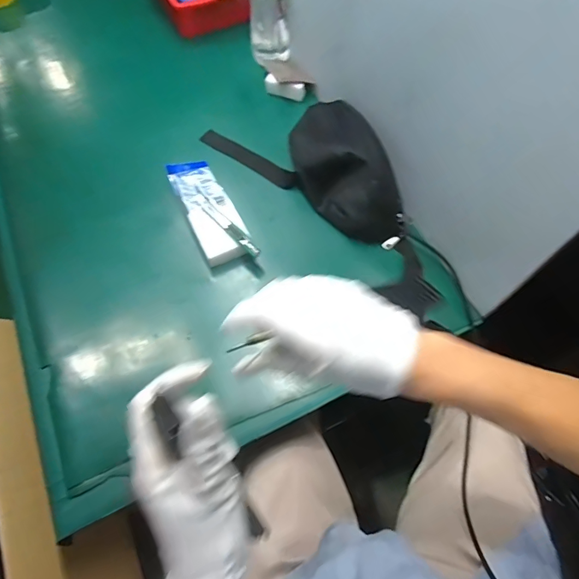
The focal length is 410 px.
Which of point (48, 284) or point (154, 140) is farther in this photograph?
point (154, 140)

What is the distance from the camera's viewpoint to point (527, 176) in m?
0.48

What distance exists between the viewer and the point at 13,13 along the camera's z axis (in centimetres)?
99.4

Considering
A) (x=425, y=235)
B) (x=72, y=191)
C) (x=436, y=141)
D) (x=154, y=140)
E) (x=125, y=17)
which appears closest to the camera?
(x=436, y=141)

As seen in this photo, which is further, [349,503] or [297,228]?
[297,228]

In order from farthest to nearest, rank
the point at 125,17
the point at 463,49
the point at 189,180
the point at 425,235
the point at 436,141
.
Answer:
the point at 125,17, the point at 189,180, the point at 425,235, the point at 436,141, the point at 463,49

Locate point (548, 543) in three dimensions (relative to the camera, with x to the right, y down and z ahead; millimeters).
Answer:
(316, 309, 499)

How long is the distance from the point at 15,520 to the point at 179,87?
0.82 metres

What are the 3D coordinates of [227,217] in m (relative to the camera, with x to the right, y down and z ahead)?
(-0.096, -0.112, 0.637)

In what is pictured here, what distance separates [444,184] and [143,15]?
882 millimetres

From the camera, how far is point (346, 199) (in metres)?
0.64

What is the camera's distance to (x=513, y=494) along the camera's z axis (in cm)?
53.3

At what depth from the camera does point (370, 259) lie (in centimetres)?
65.4

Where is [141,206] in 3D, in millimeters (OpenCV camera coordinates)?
(-287, -162, 796)

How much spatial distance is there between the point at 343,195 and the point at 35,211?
0.54 meters

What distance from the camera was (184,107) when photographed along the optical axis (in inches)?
33.96

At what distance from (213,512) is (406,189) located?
0.53 meters

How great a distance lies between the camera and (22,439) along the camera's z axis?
0.59 metres

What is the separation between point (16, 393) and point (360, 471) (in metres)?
0.89

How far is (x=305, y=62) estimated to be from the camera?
0.81 m

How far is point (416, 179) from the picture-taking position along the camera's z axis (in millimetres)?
611

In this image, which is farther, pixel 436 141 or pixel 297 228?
pixel 297 228

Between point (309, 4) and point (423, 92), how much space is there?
1.061 feet
